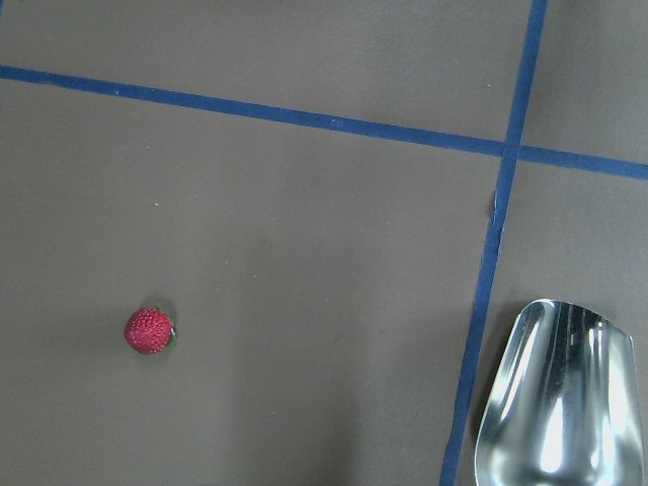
The surface at <13, 73> has a depth from the camera of 36.0cm.
Along the camera's viewing axis, the surface at <141, 446> is 34.6cm out.
As far as I can tell, the surface at <147, 256> is 34.6cm from the camera.
